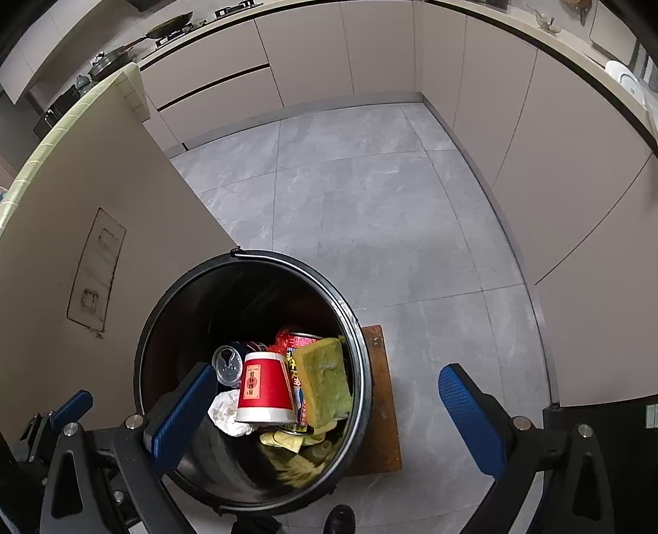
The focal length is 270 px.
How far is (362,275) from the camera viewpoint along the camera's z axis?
37.08 inches

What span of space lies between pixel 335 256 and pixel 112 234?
0.77 meters

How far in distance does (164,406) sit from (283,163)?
136.7 cm

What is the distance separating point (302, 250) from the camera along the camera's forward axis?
3.372 ft

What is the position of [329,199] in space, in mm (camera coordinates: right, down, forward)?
(3, -293, 1126)

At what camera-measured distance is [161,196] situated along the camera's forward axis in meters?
0.47

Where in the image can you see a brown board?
(381, 397)

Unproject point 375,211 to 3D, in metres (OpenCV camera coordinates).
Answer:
(0.191, -0.229, 1.062)

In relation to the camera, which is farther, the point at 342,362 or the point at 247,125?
the point at 247,125

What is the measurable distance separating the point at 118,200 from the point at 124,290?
0.515ft

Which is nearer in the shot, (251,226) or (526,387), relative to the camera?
(526,387)

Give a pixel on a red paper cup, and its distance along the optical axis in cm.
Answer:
[265,391], 24.8 cm

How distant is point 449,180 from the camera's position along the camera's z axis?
1.09 metres

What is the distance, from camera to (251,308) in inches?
12.34

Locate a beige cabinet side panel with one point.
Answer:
[65, 268]

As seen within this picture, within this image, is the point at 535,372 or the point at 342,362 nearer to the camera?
the point at 342,362

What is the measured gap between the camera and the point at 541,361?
0.69 metres

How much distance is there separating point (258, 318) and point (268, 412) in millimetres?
134

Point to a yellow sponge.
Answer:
[327, 382]

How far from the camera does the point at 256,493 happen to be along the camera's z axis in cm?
16.6

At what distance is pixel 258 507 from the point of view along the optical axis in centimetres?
13.0

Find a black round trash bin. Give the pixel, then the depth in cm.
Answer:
[357,337], 18.9 cm
